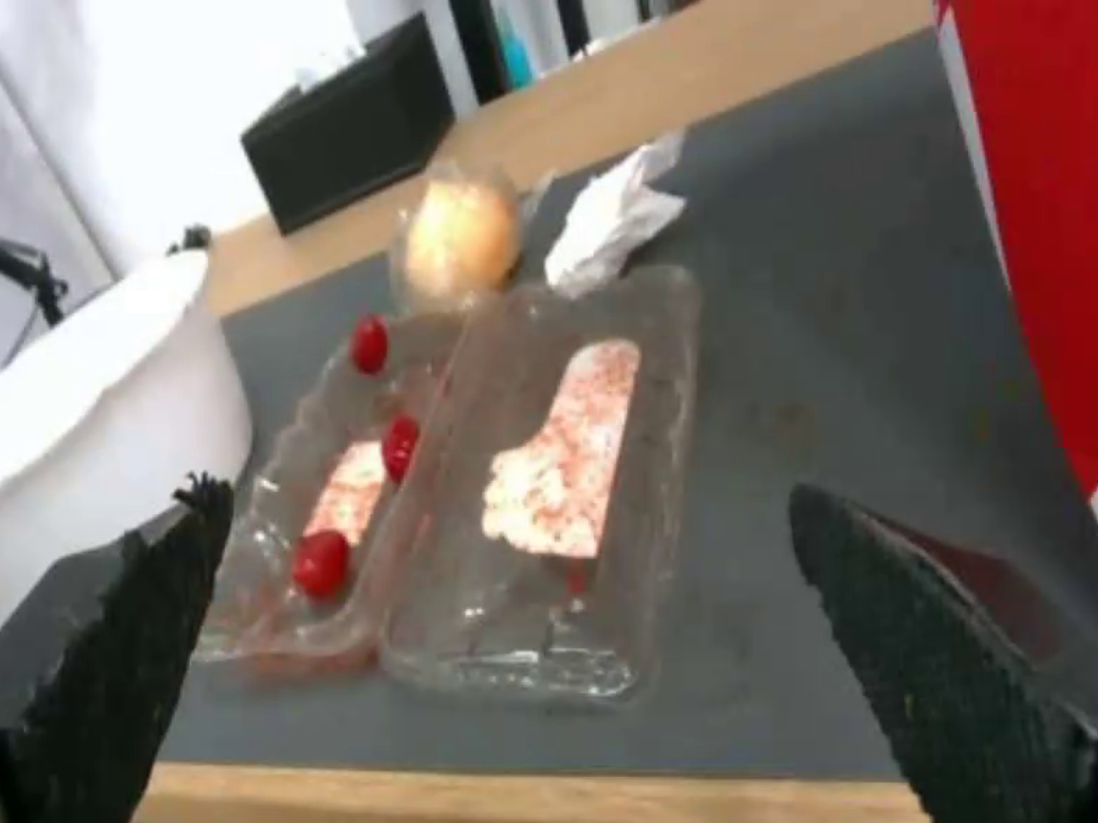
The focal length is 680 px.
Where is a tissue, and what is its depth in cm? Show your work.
Pixel: (615, 214)
Edge pixels: (547, 282), (678, 154)
Size in the image = √((678 − 547)² + (282 − 154)²) = 183 px
Physical size ≈ 10.3 cm
Distance from the camera = focal length × physical size / size in the image = 680 × 10.3 / 183 = 38.3 cm
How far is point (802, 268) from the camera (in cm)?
32.2
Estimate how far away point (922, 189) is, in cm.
31.9
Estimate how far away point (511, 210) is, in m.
0.450
